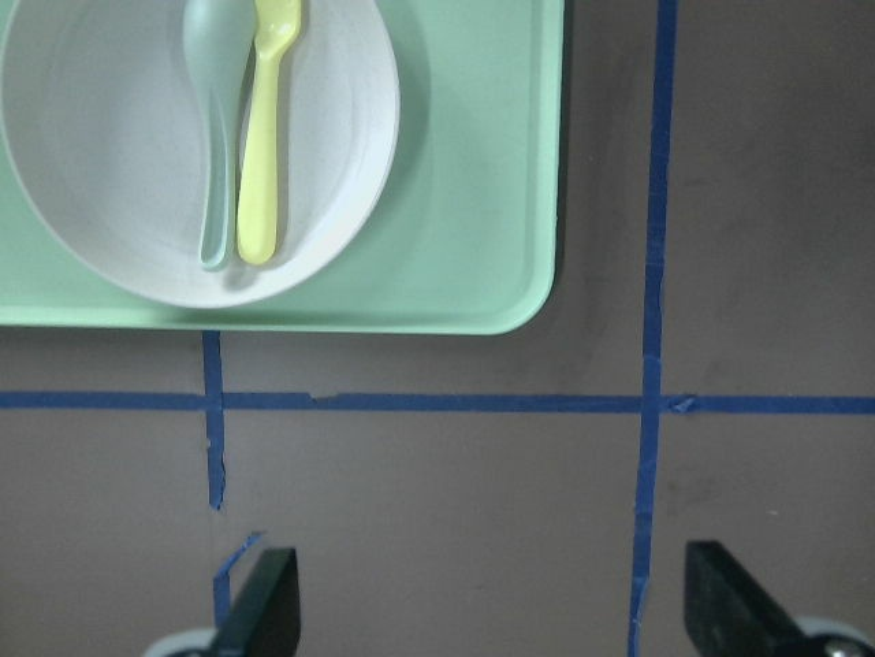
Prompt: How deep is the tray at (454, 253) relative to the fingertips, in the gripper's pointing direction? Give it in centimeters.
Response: approximately 19.1 centimeters

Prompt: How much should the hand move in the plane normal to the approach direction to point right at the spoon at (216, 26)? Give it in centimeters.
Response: left: 12.4 centimeters and up: 19.1 centimeters

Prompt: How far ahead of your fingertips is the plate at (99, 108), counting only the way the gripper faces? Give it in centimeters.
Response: approximately 18.7 centimeters

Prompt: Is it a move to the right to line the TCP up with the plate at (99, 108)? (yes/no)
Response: no

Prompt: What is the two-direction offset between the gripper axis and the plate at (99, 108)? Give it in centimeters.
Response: left: 19.3 centimeters and up: 15.6 centimeters

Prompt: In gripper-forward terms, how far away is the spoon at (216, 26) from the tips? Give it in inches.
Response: approximately 6.8 inches

